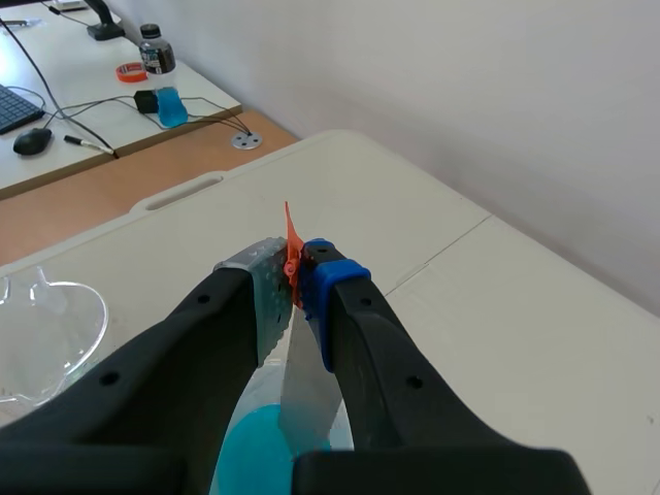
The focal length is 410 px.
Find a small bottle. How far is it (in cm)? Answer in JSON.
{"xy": [157, 52], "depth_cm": 85.3}
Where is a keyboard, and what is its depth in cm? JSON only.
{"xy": [19, 112], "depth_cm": 96.3}
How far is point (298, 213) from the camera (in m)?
0.481
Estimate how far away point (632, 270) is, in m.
0.527
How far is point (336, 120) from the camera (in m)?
0.842
